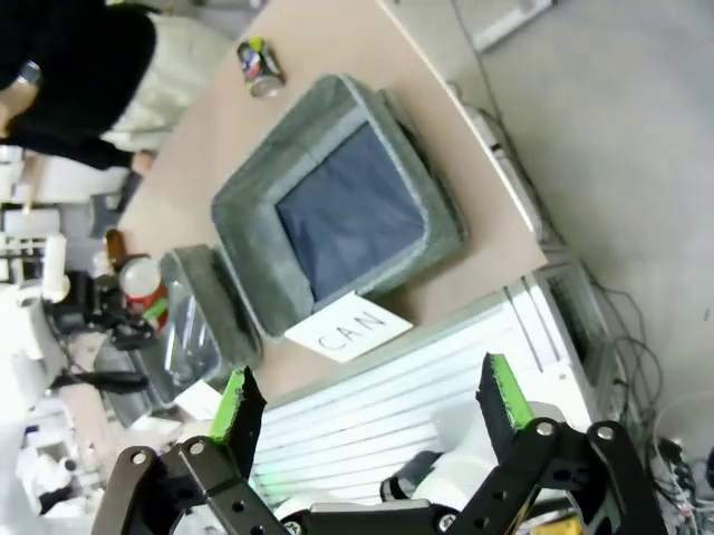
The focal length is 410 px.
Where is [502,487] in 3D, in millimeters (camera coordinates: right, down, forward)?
(30, 46, 75)

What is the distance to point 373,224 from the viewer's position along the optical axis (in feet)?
1.698

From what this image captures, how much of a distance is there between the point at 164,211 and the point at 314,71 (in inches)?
19.48

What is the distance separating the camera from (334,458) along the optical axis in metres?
0.598

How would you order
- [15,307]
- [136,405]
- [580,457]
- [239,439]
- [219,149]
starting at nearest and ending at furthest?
[580,457]
[239,439]
[15,307]
[219,149]
[136,405]

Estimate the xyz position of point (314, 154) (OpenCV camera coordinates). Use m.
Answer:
(-0.065, -0.162, 0.528)

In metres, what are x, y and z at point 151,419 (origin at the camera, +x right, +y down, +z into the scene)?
(-0.474, 0.326, 0.786)

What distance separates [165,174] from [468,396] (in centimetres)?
80.0

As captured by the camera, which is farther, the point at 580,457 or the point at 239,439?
the point at 239,439

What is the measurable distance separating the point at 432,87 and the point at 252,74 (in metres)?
0.314

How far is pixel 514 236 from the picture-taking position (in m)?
0.410

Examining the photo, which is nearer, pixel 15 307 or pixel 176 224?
pixel 15 307

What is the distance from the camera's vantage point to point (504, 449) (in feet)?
0.333

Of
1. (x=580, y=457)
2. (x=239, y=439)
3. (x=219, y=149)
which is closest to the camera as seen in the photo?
(x=580, y=457)

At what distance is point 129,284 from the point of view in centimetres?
47.3

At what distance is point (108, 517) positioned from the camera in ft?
0.216

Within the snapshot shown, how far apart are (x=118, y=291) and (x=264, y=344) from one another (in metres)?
0.263

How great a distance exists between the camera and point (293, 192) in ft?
1.925

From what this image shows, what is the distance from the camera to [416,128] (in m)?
0.474

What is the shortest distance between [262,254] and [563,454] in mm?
537

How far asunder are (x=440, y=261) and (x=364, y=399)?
0.226 meters

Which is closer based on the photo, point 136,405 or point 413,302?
point 413,302

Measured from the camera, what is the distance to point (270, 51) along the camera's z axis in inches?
25.66
